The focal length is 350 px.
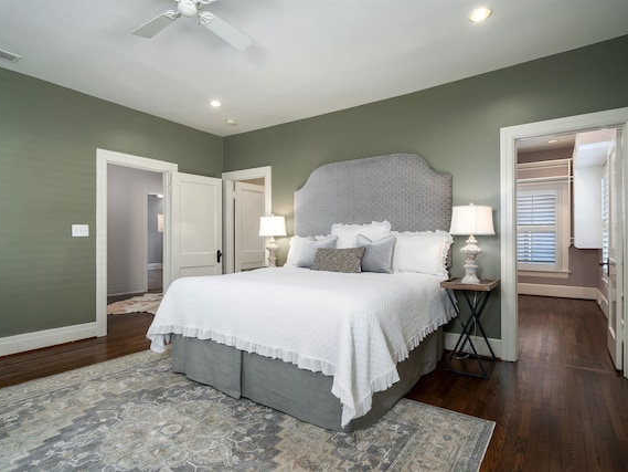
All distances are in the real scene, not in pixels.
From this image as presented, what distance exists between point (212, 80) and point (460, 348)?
3669 mm

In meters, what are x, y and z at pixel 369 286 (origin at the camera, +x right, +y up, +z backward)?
(0.37, -0.34, -2.34)

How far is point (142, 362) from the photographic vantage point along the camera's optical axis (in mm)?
3151

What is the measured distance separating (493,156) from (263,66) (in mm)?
2385

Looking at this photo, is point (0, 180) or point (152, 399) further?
point (0, 180)

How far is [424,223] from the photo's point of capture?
146 inches

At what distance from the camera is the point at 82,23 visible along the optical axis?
262 centimetres

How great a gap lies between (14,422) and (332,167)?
3661 millimetres

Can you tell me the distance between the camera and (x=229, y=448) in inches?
72.9

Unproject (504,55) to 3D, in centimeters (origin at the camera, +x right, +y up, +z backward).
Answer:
(170, 161, -313)

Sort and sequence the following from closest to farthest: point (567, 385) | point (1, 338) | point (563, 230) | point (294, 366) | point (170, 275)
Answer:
point (294, 366) → point (567, 385) → point (1, 338) → point (170, 275) → point (563, 230)

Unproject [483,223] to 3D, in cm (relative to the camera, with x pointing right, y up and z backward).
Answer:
(149, 11, -307)

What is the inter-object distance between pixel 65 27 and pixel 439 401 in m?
3.92

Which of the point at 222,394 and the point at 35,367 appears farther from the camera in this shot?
the point at 35,367

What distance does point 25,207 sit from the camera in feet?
11.5

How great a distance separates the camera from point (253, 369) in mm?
2382

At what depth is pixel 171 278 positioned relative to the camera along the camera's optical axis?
4686 millimetres

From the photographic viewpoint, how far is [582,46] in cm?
302

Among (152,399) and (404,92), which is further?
(404,92)

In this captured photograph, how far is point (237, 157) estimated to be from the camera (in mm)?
5475

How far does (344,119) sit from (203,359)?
3221 mm

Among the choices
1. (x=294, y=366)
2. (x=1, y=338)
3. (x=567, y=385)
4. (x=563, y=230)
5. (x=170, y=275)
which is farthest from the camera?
(x=563, y=230)

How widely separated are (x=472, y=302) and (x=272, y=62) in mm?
3018
